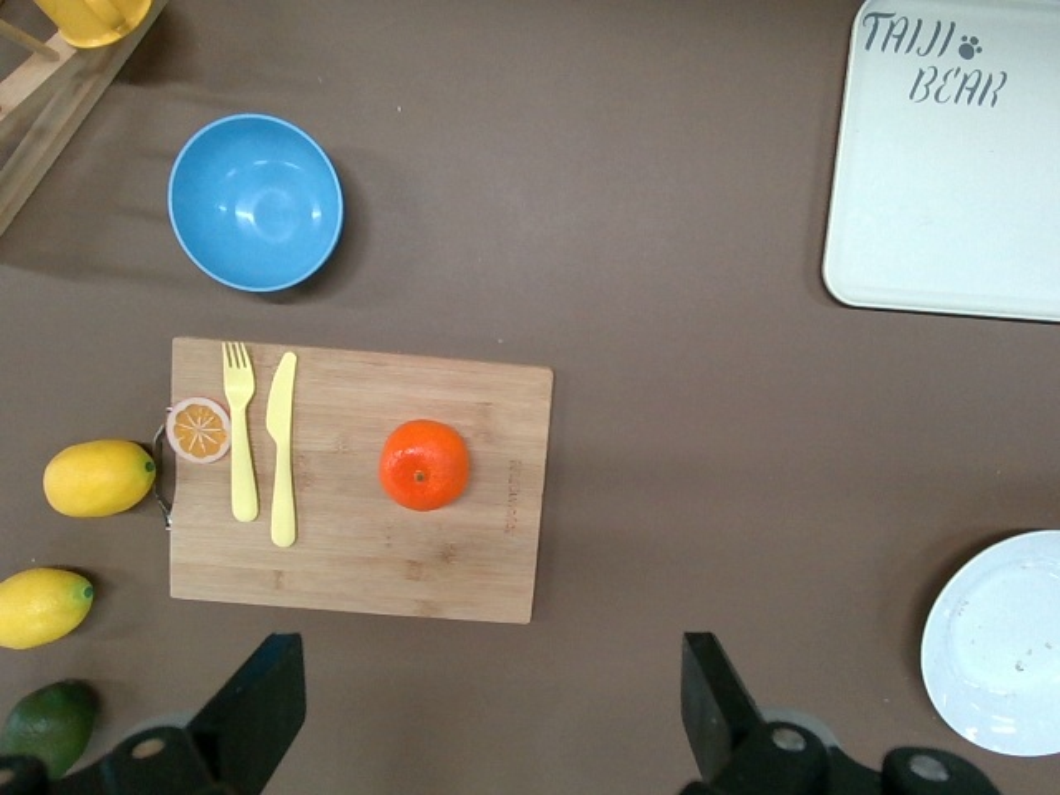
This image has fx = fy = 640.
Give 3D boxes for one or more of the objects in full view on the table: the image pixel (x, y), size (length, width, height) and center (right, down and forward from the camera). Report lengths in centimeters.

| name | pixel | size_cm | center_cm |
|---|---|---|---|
| yellow lemon | [108, 477] | [7.6, 6.1, 6.0] | [-35.7, 6.5, 54.8] |
| blue bowl | [255, 202] | [13.2, 12.7, 4.7] | [-22.0, -15.7, 53.2] |

